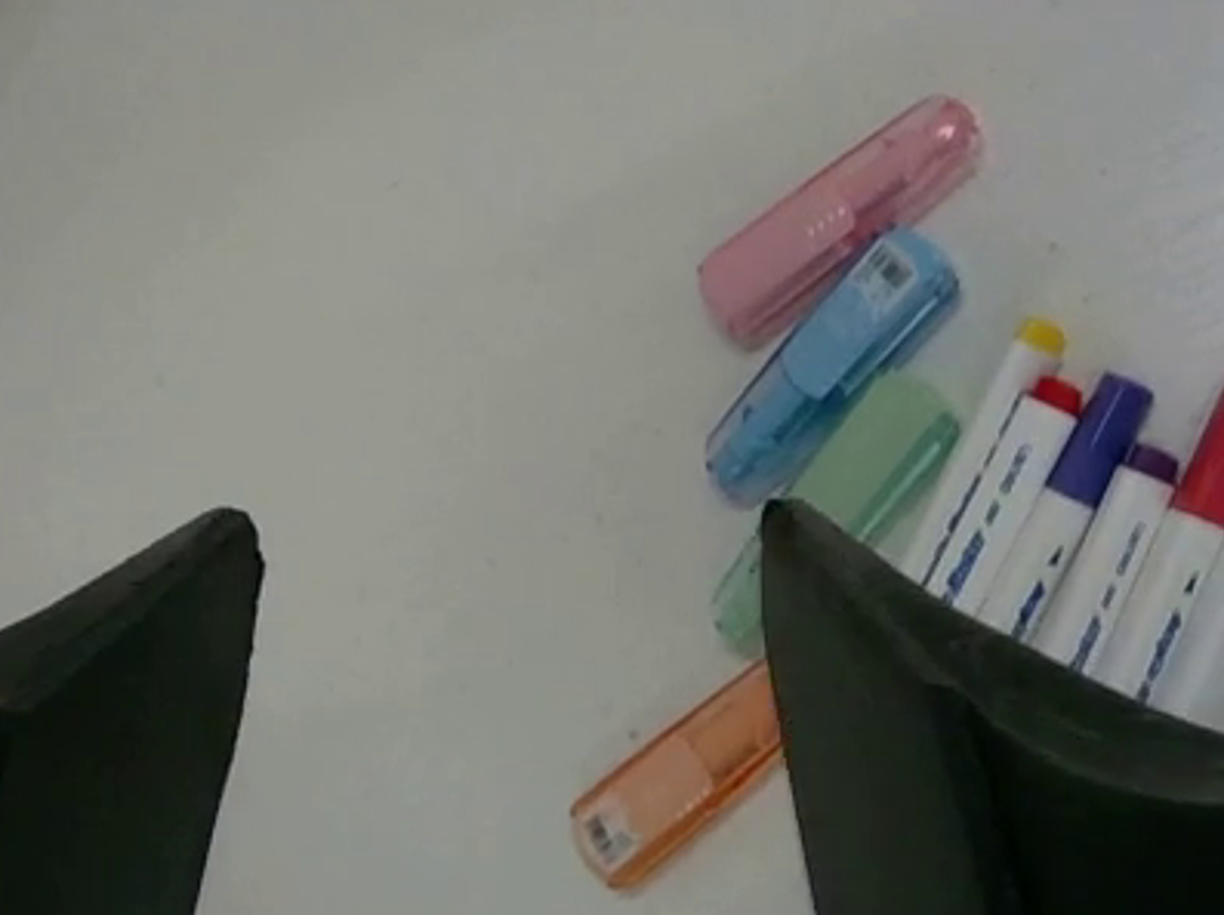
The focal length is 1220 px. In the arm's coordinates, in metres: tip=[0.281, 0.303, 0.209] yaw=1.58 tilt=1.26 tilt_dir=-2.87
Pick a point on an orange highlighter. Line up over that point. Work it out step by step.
Orange highlighter: at (692, 771)
Spot straight below the gripper: (1033, 619)
Offset right in the picture ≈ -0.090 m
Offset up in the picture ≈ -0.033 m
Picture right, in the arm's axes = (cos(yaw), sin(yaw)) = (cos(1.58), sin(1.58)) = (-0.009, 1.000)
Picture up, in the arm's axes = (-sin(yaw), cos(yaw)) = (-1.000, -0.009)
Move = offset right × picture right + offset up × picture up = -0.090 × (-0.009, 1.000) + (-0.033) × (-1.000, -0.009) = (0.034, -0.090) m
Target = tip + move = (0.281, 0.303) + (0.034, -0.090) = (0.315, 0.213) m
Distance to move = √(0.034² + (-0.090)²) = 0.096 m
Lined up already (within 0.02 m)? 0.096 ≥ 0.02, so no
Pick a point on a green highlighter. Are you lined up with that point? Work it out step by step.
Green highlighter: at (886, 454)
Spot straight below the gripper: (1033, 619)
Offset right in the picture ≈ -0.027 m
Offset up in the picture ≈ 0.041 m
Picture right, in the arm's axes = (cos(yaw), sin(yaw)) = (cos(1.58), sin(1.58)) = (-0.009, 1.000)
Picture up, in the arm's axes = (-sin(yaw), cos(yaw)) = (-1.000, -0.009)
Move = offset right × picture right + offset up × picture up = -0.027 × (-0.009, 1.000) + 0.041 × (-1.000, -0.009) = (-0.041, -0.027) m
Target = tip + move = (0.281, 0.303) + (-0.041, -0.027) = (0.240, 0.276) m
Distance to move = √((-0.041)² + (-0.027)²) = 0.049 m
Lined up (within 0.02 m)? 0.049 ≥ 0.02, so no
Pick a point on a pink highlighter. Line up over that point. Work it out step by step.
Pink highlighter: at (775, 269)
Spot straight below the gripper: (1033, 619)
Offset right in the picture ≈ -0.051 m
Offset up in the picture ≈ 0.096 m
Picture right, in the arm's axes = (cos(yaw), sin(yaw)) = (cos(1.58), sin(1.58)) = (-0.009, 1.000)
Picture up, in the arm's axes = (-sin(yaw), cos(yaw)) = (-1.000, -0.009)
Move = offset right × picture right + offset up × picture up = -0.051 × (-0.009, 1.000) + 0.096 × (-1.000, -0.009) = (-0.096, -0.052) m
Target = tip + move = (0.281, 0.303) + (-0.096, -0.052) = (0.185, 0.251) m
Distance to move = √((-0.096)² + (-0.052)²) = 0.109 m
Lined up already (within 0.02 m)? 0.109 ≥ 0.02, so no
